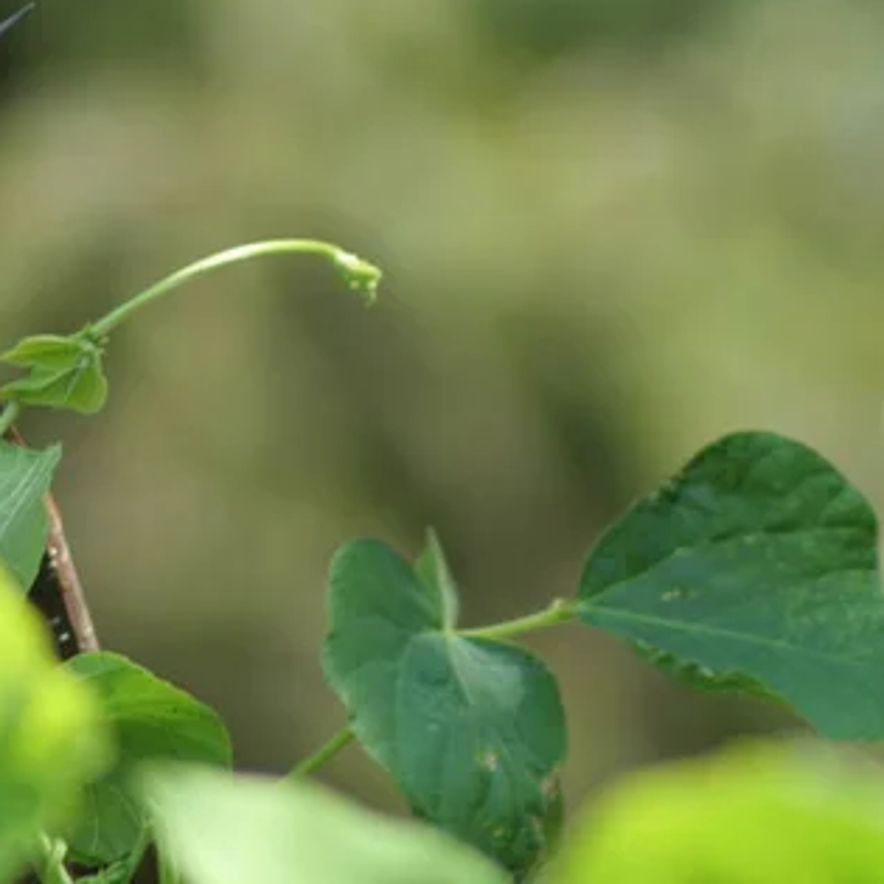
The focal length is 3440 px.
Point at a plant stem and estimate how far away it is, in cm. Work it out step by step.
Position in the image: (228, 259)
Edges: (85, 329), (371, 265)
Size in the image = sqrt((371 - 85)^2 + (329 - 265)^2) = 293 px
Physical size: about 5.3 cm
Distance = focal length * physical size / size in the image = 3440 * 5.3 / 293 = 62.2 cm
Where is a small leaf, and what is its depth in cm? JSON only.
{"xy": [767, 590], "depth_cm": 56.2}
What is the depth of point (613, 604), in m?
0.57
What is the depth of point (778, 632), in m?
0.56
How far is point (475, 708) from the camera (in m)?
0.56
